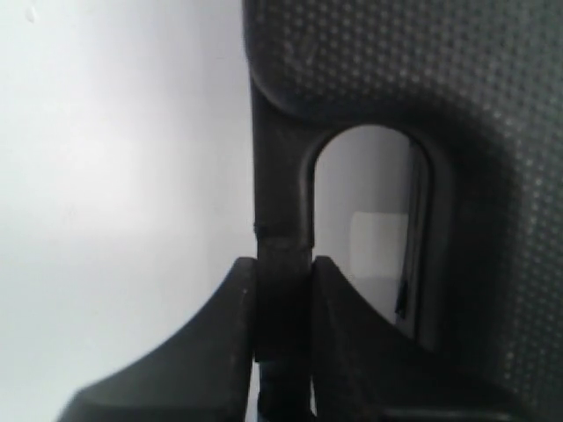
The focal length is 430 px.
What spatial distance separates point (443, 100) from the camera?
0.080m

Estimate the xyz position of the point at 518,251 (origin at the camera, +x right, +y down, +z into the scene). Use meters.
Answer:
(0.048, 0.012, 0.088)

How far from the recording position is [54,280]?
19.4cm

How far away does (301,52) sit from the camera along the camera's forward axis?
0.079 meters

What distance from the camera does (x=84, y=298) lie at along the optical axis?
0.634 feet

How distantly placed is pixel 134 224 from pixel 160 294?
0.105 feet

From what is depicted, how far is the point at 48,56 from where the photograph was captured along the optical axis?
0.165m

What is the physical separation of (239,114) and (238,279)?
7.3cm

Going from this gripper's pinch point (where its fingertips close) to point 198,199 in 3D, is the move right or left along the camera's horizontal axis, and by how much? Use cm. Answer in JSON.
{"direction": "left", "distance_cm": 3.3}

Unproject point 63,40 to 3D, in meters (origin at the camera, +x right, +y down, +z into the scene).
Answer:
(-0.080, -0.056, 0.162)

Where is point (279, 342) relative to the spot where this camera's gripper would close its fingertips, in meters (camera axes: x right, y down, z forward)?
(-0.002, 0.007, -0.009)

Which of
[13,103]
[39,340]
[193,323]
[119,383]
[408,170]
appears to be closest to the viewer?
[119,383]

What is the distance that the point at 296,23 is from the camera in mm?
78

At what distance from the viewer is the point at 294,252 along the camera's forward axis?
105 mm

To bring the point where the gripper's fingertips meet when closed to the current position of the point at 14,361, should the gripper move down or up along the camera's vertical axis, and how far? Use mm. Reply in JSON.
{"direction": "down", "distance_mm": 51}

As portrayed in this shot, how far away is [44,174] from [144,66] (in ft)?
0.213

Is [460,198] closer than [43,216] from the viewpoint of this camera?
Yes

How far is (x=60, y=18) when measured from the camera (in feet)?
0.525

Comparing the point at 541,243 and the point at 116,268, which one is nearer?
the point at 541,243

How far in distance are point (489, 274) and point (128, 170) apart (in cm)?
13.3

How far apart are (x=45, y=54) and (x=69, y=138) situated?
0.105ft

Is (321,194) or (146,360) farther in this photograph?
(321,194)

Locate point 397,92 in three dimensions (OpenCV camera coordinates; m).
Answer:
(0.022, -0.018, 0.080)

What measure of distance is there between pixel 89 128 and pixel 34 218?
50 mm

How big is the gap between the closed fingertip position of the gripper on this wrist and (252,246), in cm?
5.2

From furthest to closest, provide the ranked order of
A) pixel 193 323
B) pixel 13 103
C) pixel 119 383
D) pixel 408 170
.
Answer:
pixel 13 103 → pixel 408 170 → pixel 193 323 → pixel 119 383

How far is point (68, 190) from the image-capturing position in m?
0.180
